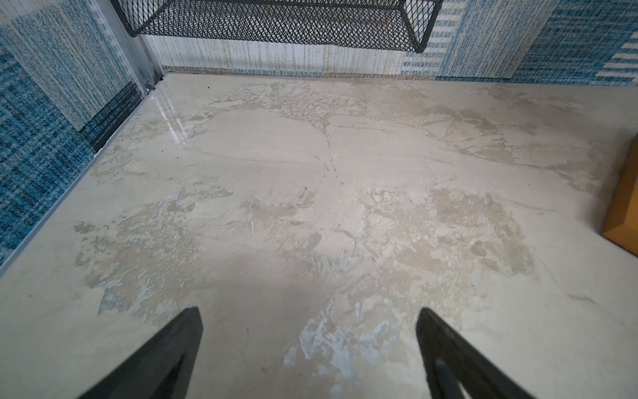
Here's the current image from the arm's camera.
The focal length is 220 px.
The distance between the lens and the spot at column 127, row 351 is 14.3 cm.
In the real scene, the spot at column 190, row 371 and the spot at column 127, row 351 are separated by 9.8 cm, point to point.
The photo places the spot at column 164, row 106 at a depth of 30.9 cm.
Between the spot at column 167, row 168 and the spot at column 96, row 356, the one more in the foreground is the spot at column 96, row 356.
